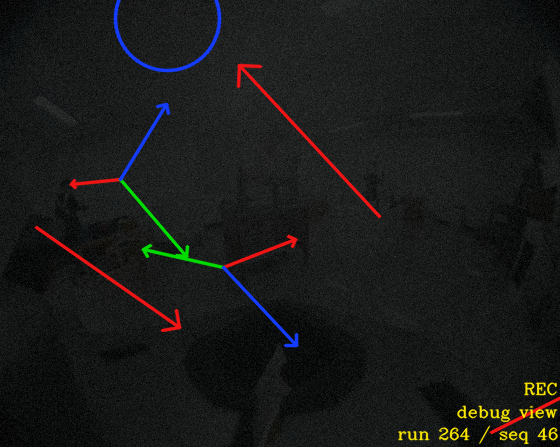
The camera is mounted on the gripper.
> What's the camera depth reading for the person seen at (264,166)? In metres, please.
Approx. 1.50 meters
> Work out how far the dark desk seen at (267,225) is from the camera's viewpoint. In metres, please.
Approx. 1.41 meters
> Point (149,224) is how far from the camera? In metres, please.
Approx. 2.62 meters
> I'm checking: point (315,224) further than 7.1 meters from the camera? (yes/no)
No
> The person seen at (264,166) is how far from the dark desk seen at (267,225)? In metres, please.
Approx. 0.63 meters
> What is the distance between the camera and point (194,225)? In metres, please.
Approx. 2.64 meters
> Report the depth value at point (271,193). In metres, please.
Approx. 1.19 meters
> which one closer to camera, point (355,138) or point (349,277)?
Point (349,277)
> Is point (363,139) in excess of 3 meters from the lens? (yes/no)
Yes
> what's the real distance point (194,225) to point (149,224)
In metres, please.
Approx. 1.18 meters
